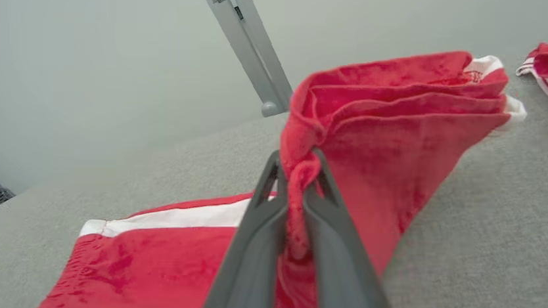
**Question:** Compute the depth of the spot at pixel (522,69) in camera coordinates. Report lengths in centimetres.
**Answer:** That's 26.7 centimeters.

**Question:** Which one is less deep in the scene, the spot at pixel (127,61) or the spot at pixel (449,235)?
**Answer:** The spot at pixel (449,235) is nearer the lens.

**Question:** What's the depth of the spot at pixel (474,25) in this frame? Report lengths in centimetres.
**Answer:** Somewhere near 53.6 centimeters.

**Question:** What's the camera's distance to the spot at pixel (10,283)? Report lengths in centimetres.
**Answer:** That's 34.6 centimeters.

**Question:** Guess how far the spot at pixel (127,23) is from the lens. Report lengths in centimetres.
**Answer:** That's 63.9 centimeters.

